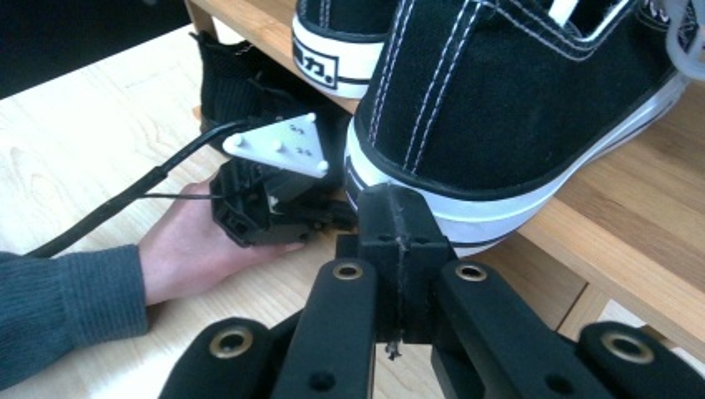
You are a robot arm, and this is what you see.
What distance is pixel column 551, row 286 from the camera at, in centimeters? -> 32.8 cm
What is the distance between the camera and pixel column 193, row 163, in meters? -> 0.401 m
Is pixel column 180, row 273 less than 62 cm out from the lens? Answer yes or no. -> Yes
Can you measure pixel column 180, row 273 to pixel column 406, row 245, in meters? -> 0.237 m
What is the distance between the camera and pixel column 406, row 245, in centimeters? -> 8.0 cm
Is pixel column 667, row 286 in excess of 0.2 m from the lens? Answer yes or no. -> No
